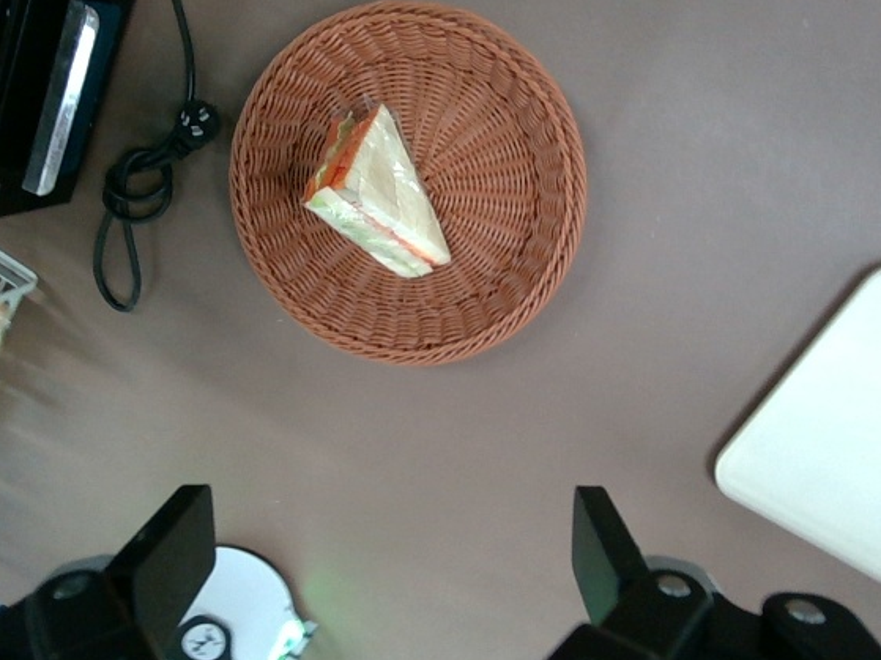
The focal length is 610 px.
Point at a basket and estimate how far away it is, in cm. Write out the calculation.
Position in the image: (487, 123)
Edge pixels: (408, 2), (408, 363)
Apparent span = 363 - 2 = 361 px
Actual span: about 28.9 cm
Depth = focal length * actual span / apparent span = 610 * 28.9 / 361 = 48.8 cm
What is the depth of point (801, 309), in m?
0.541
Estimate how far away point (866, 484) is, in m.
0.581
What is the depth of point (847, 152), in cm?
49.9
